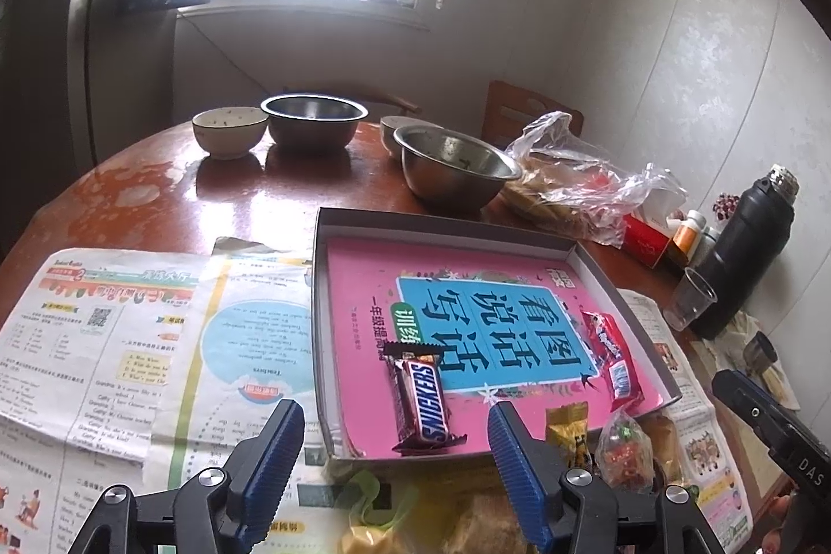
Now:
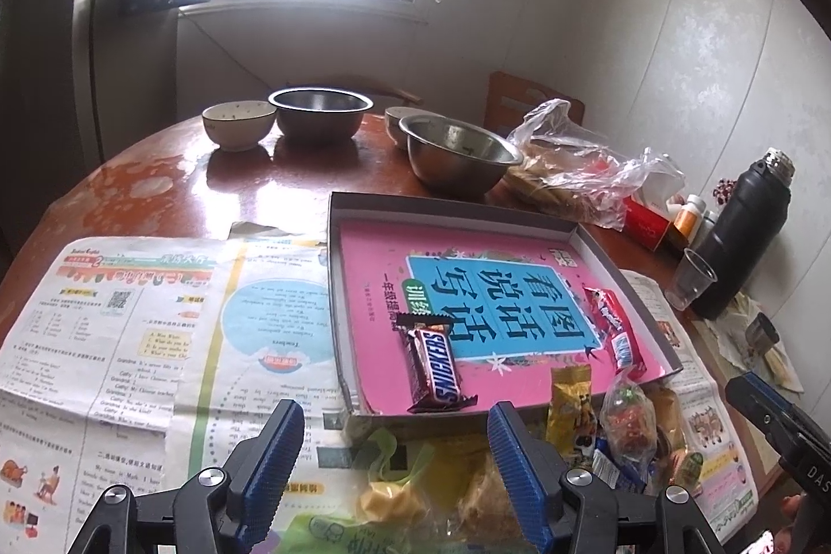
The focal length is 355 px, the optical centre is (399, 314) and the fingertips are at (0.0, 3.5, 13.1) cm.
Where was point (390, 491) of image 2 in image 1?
[372, 537]
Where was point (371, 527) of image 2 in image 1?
out of view
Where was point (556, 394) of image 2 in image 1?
[551, 435]
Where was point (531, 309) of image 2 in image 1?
[526, 334]
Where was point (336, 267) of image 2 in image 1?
[322, 289]
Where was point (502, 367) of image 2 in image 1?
[494, 399]
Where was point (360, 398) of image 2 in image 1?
[342, 433]
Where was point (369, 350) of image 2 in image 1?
[353, 381]
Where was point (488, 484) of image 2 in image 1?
[475, 527]
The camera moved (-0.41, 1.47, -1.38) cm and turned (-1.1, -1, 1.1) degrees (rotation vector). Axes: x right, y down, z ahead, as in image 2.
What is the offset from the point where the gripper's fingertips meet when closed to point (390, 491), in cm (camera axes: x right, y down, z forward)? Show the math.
Match in image 1: (372, 537)
Lens distortion: too large to triangulate
Estimated depth ~ 15.3 cm
Right of the camera ~ -0.4 cm
Down from the camera ~ 8.3 cm
From the fingertips = (right, down, depth) - fingertips = (-0.4, 8.3, 15.3) - (0.0, 3.5, 13.1) = (-0.4, 4.8, 2.2) cm
Between the fingers? no
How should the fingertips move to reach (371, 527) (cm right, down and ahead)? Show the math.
Match in image 1: out of view, so can't triangulate
Estimated depth ~ 14.9 cm
Right of the camera ~ -1.3 cm
Down from the camera ~ 10.3 cm
From the fingertips = (right, down, depth) - fingertips = (-1.3, 10.3, 14.9) - (0.0, 3.5, 13.1) = (-1.3, 6.8, 1.8) cm
Between the fingers? no
